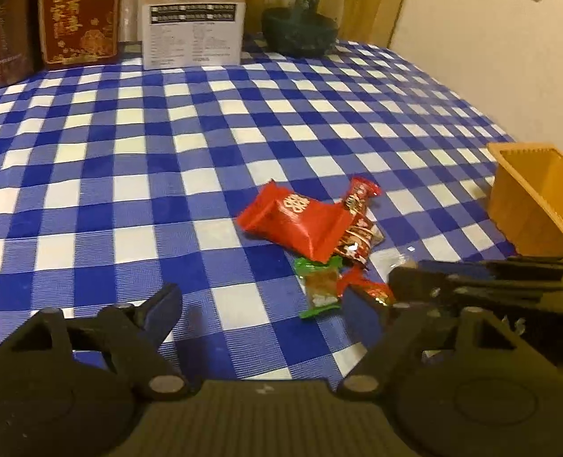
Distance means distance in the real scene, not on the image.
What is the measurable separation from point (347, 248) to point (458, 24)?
22.54 inches

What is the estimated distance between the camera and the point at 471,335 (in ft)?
0.257

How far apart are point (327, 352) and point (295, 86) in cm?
33.9

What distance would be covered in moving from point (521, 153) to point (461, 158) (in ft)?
0.298

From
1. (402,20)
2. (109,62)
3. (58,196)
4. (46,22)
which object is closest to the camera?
(58,196)

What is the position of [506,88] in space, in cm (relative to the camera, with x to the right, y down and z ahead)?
(39.8, -23.5, 44.5)

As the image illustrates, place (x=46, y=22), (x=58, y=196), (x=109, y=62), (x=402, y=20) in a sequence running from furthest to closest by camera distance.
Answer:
(x=402, y=20) → (x=109, y=62) → (x=46, y=22) → (x=58, y=196)

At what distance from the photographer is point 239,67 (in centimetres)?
41.5

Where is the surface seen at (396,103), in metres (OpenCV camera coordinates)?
(0.168, -0.176, 0.434)

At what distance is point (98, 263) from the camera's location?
183 millimetres

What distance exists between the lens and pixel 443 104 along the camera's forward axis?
0.484 m

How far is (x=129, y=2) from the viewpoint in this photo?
364 mm

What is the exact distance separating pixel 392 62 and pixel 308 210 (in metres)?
0.528

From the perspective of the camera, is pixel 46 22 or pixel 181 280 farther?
pixel 46 22

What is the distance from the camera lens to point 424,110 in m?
0.441

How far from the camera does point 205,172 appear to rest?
261 mm

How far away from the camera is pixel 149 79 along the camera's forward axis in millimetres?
358

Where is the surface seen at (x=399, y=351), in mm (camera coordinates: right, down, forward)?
(29, 30, 74)

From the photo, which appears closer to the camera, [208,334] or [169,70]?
[208,334]

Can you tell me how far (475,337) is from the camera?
0.258 feet

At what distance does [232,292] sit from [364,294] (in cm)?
8.7

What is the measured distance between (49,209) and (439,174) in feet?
1.195

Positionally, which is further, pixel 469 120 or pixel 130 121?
pixel 469 120
